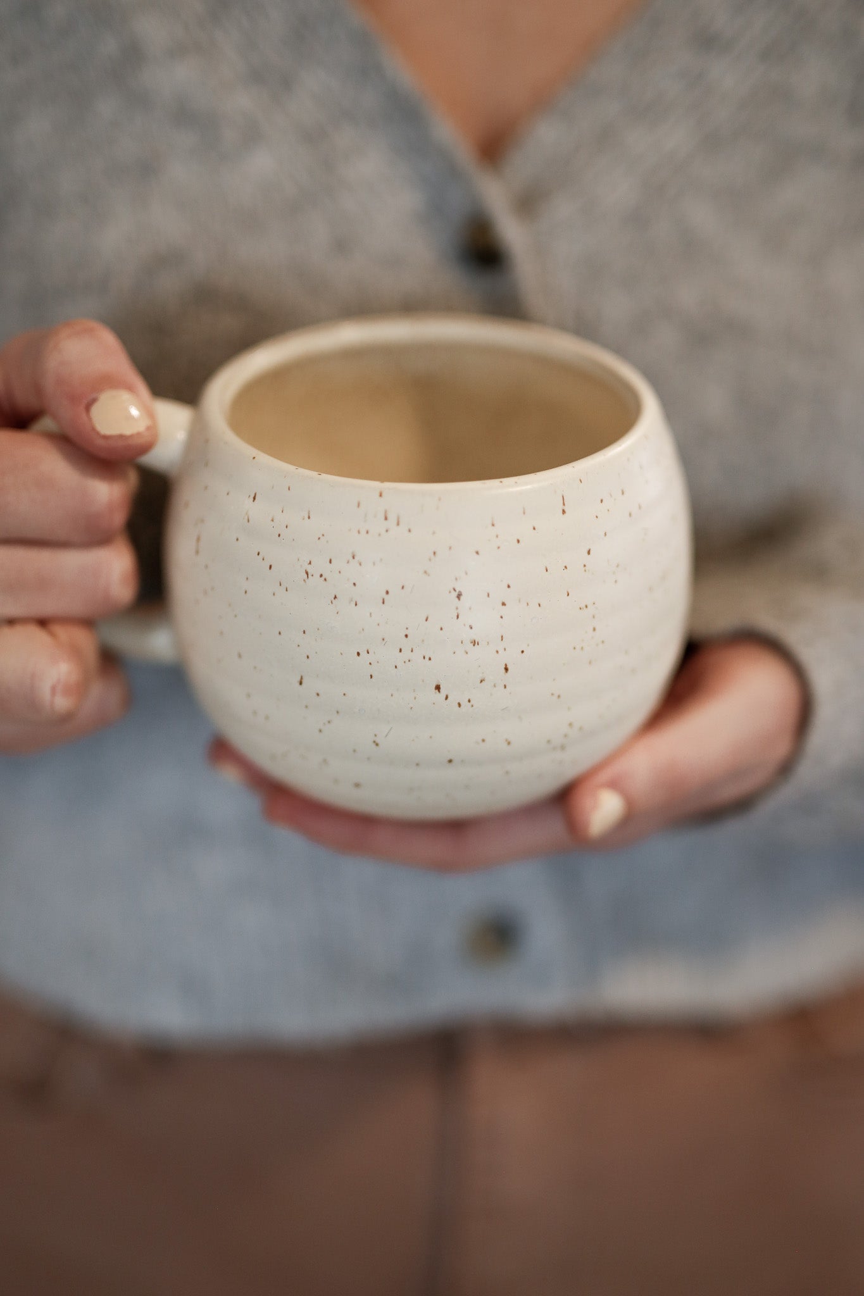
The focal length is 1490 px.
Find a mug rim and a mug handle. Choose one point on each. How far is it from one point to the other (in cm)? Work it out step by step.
Mug rim: at (432, 331), depth ≈ 33.2 cm
Mug handle: at (150, 617), depth ≈ 32.6 cm
Offset across the image ≈ 8.9 cm
Depth offset = 33.2 - 32.6 = 0.6 cm
Distance = √(offset across the image² + depth offset²) = √(8.9² + 0.6²) = 8.9 cm
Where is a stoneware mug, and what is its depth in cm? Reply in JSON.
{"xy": [424, 559], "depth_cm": 26.5}
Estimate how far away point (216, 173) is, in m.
0.358
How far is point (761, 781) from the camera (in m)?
0.361
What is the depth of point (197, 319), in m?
0.361
